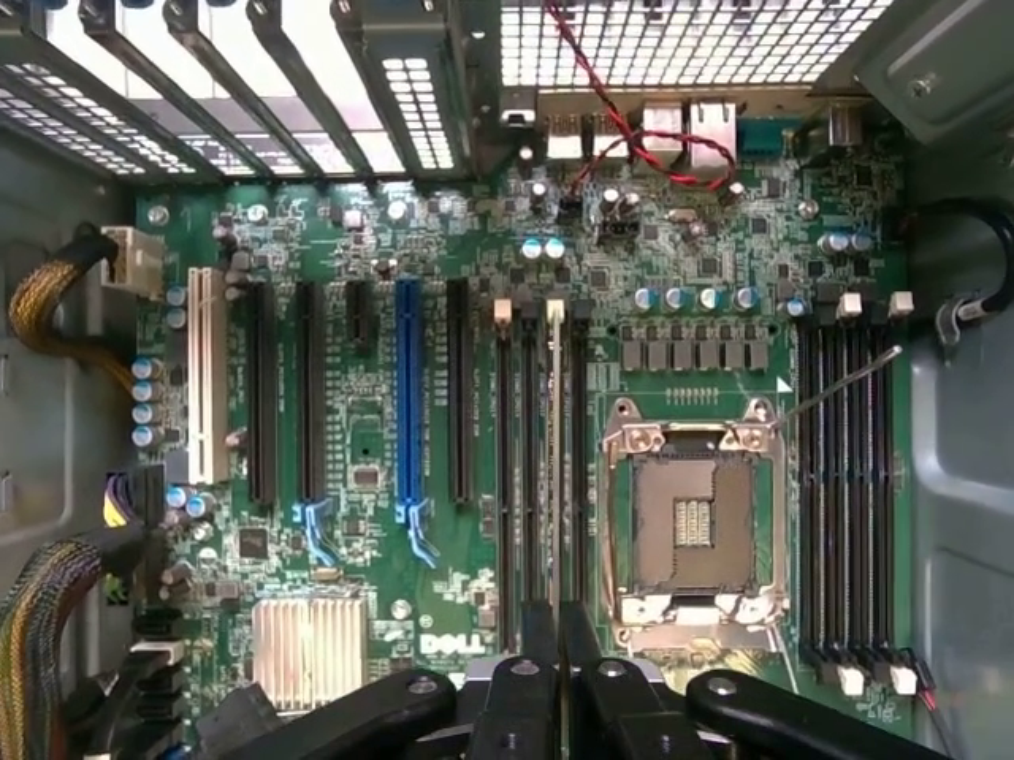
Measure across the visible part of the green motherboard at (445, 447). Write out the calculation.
True size ≈ 31.8 cm
Endpoints: (144, 451), (906, 441)
Apparent size = sqrt((906 - 144)^2 + (451 - 441)^2) = 762 px
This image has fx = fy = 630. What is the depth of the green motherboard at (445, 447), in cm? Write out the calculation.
Distance = focal length * true size / apparent size = 630 * 31.8 / 762 = 26.3 cm
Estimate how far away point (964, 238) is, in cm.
22.7
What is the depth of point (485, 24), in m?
0.18
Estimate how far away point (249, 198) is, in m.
0.26
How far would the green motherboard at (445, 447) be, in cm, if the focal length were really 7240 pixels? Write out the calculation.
Distance = focal length * true size / apparent size = 7240 * 31.8 / 762 = 302.1 cm
